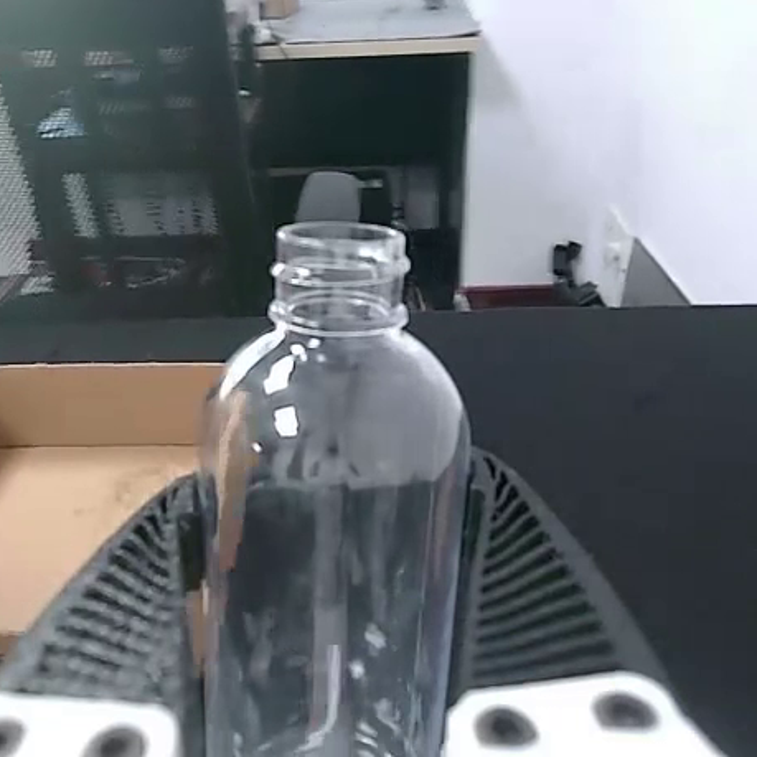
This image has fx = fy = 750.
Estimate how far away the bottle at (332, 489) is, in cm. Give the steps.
True size ≈ 3.8 cm
Edges: (216, 489), (465, 489)
Size in the image = 465 - 216 = 249 px
Depth = focal length × true size / size in the image = 750 × 3.8 / 249 = 11.4 cm
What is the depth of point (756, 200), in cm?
98.7
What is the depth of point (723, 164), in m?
1.057
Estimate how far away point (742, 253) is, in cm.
103.4
